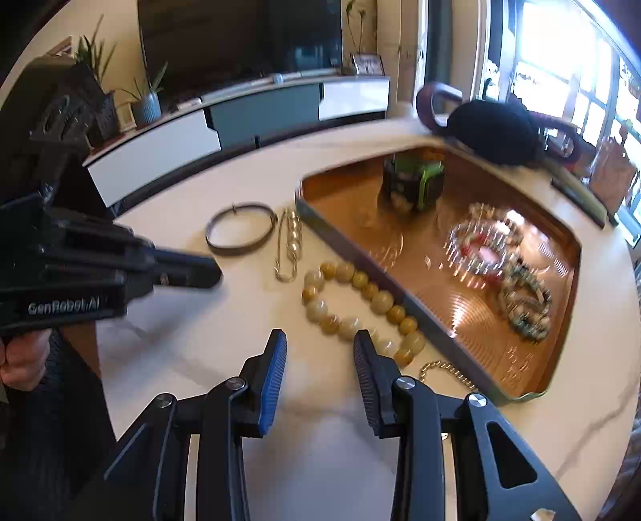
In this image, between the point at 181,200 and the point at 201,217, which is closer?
the point at 201,217

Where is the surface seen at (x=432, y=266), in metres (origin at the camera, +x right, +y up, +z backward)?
(0.083, 0.004, -0.168)

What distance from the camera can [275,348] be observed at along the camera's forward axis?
10.5cm

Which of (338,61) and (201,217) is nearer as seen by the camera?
(201,217)

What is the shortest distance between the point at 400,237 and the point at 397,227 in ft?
0.038

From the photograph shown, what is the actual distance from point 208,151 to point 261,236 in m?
1.007

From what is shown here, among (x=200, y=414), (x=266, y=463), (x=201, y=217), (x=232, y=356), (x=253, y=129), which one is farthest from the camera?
(x=253, y=129)

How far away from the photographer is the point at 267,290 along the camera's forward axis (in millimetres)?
160

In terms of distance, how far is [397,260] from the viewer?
0.173m

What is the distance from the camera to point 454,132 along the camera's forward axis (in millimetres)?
319

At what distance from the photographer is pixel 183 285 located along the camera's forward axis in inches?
4.87

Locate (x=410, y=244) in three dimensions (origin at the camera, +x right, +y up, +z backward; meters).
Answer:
(0.072, 0.022, -0.183)

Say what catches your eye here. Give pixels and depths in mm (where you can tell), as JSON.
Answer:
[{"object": "dark round bag", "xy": [493, 132], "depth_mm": 257}, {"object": "counter", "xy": [180, 341], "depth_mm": 136}, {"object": "copper-coloured tray", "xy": [353, 249], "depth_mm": 161}, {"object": "gold pearl pin", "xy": [289, 245], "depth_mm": 186}, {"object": "gold bead chain", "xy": [445, 371]}, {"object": "thin metal bangle", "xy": [240, 233]}]

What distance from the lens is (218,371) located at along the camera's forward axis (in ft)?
0.407

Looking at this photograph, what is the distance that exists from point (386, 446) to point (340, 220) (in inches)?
6.59

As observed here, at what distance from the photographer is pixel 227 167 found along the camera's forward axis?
0.941 ft

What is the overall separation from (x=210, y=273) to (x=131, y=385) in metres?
0.095

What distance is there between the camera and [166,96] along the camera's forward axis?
2.410 ft
